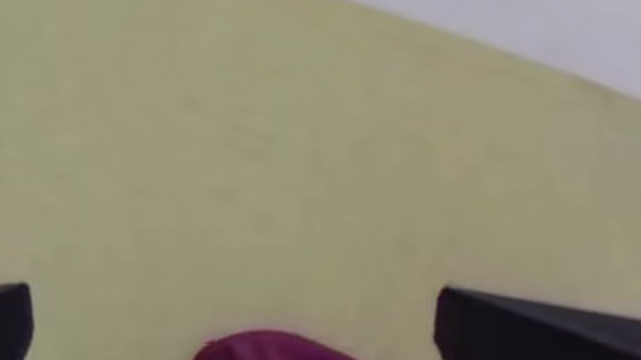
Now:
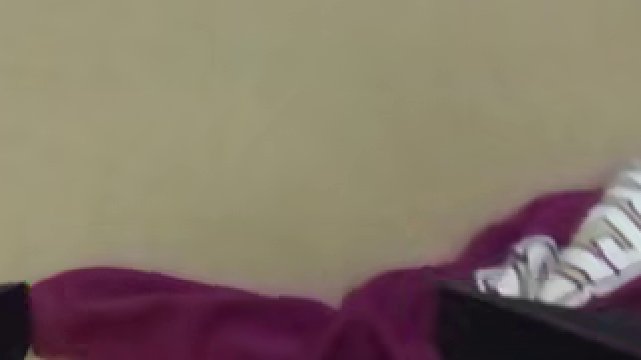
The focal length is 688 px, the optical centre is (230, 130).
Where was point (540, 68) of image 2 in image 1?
out of view
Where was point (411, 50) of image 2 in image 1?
[573, 207]
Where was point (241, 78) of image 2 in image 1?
[433, 194]
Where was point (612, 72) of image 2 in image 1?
out of view
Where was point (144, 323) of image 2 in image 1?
out of view
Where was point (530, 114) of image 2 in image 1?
out of view
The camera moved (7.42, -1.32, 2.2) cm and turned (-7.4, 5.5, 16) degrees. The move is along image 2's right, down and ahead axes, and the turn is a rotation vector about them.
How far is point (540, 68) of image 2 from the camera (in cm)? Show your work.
Same point in image 1: out of view, so can't triangulate
Depth by eye ≈ 42.5 cm
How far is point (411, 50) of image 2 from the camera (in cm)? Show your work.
Same point in image 1: (573, 207)
Lens distortion: too large to triangulate
Depth by eye ≈ 41.4 cm
